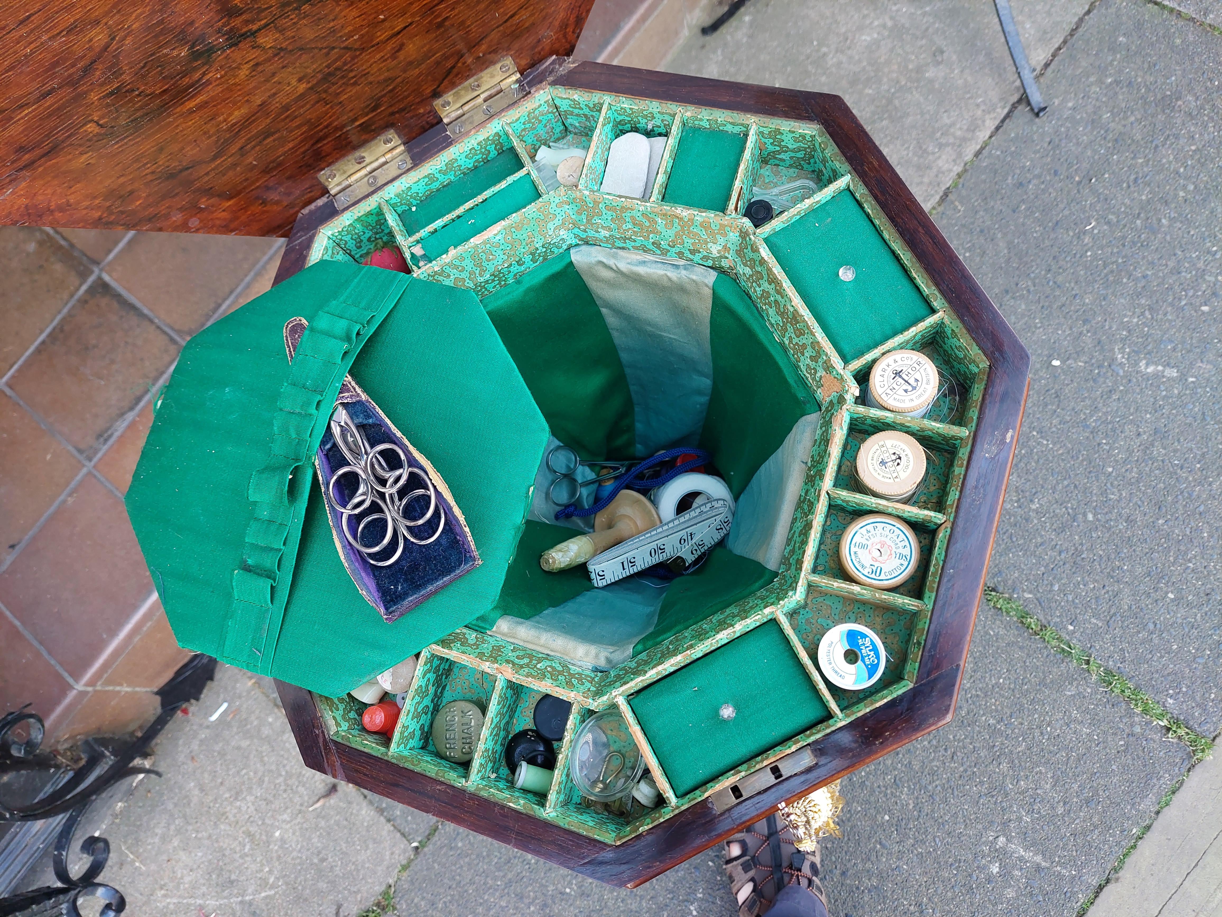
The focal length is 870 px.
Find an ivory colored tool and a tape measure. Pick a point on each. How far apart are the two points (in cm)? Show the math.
Ivory colored tool: at (604, 532), depth ≈ 51.1 cm
Tape measure: at (665, 543), depth ≈ 47.6 cm
Offset across the image ≈ 3.4 cm
Depth offset = 51.1 − 47.6 = 3.5 cm
Distance = √(offset across the image² + depth offset²) = √(3.4² + 3.5²) = 4.9 cm
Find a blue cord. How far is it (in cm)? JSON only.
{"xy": [643, 483], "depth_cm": 53.3}
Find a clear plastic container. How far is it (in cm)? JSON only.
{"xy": [605, 758], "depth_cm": 40.5}
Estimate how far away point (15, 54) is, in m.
0.323
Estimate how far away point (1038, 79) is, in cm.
69.7
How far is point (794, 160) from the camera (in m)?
0.438
